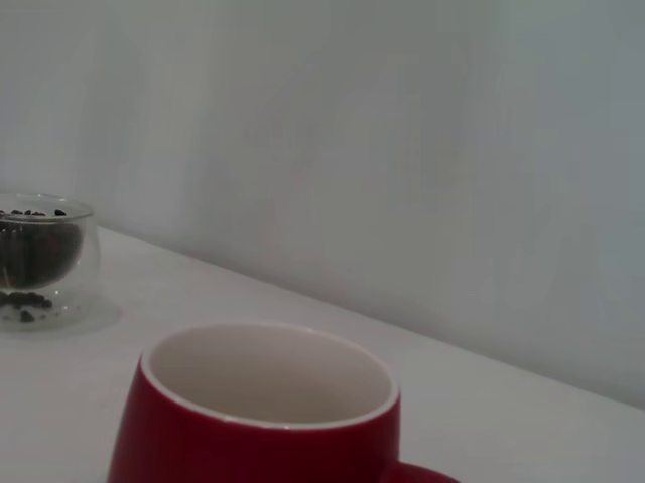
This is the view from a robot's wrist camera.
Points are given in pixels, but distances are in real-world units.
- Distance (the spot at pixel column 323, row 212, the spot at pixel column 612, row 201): 9.5 inches
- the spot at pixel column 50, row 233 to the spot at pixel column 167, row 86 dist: 11.4 inches
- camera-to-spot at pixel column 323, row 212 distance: 22.2 inches
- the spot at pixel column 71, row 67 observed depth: 26.6 inches
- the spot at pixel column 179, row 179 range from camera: 24.9 inches
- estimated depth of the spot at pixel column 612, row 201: 17.9 inches
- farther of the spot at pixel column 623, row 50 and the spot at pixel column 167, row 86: the spot at pixel column 167, row 86
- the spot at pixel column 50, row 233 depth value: 14.7 inches
